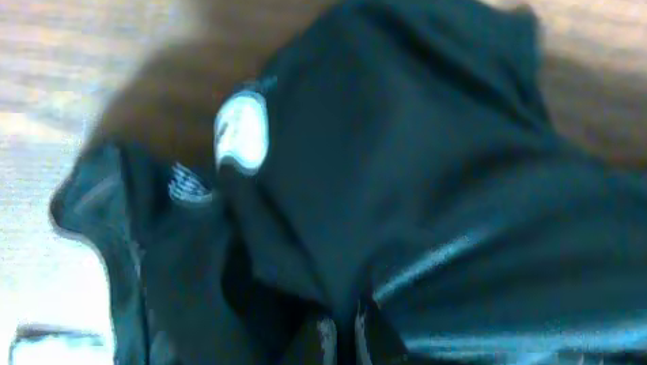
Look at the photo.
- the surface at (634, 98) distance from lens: 22.4 centimeters.
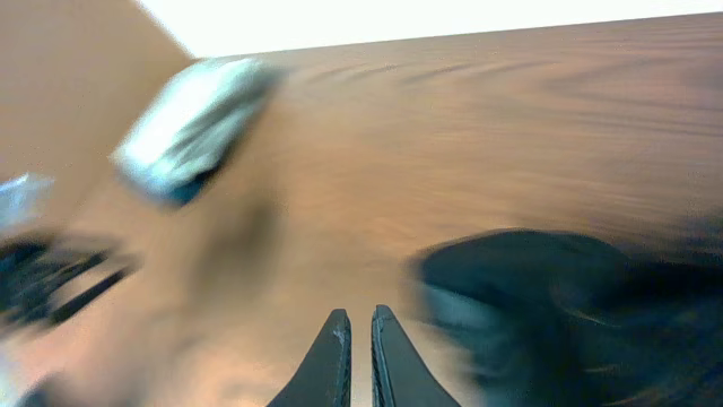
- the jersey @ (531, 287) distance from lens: 31.0 centimeters.
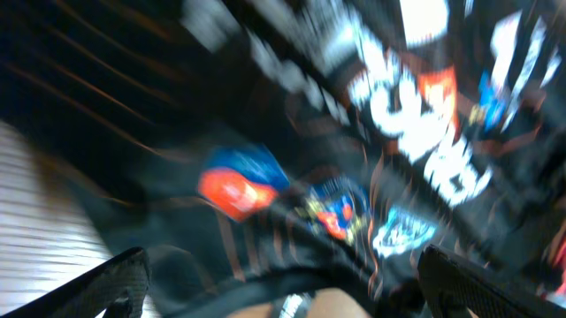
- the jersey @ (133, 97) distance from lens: 11.2 centimeters.
